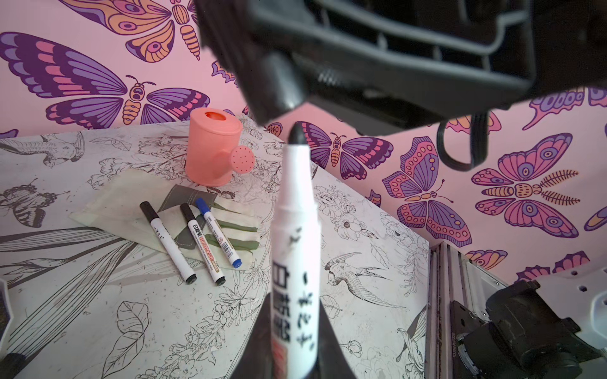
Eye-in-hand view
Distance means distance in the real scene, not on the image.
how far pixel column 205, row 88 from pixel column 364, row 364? 67.7 centimetres.
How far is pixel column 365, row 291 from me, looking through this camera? 37.6 centimetres.
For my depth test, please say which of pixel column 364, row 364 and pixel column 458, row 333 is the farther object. Pixel column 458, row 333.
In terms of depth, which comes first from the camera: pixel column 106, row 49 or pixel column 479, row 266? Pixel column 106, row 49.
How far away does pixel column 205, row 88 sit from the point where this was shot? 61.0 centimetres.
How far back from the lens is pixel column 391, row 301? 38.0 centimetres.
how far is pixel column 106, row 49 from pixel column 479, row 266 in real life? 96.8 centimetres.
